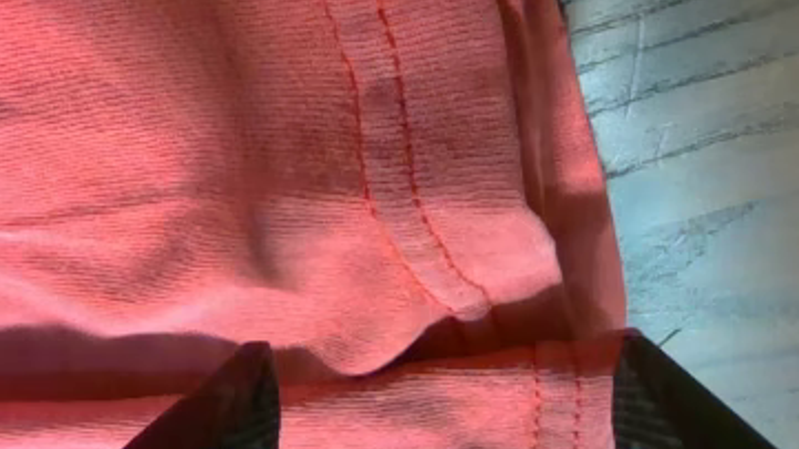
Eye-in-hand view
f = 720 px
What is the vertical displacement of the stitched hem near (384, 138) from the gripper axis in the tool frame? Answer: 3.2 cm up
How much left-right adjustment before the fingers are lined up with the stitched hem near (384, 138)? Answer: 0.7 cm to the left
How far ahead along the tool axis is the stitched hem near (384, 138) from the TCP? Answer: 1.3 cm
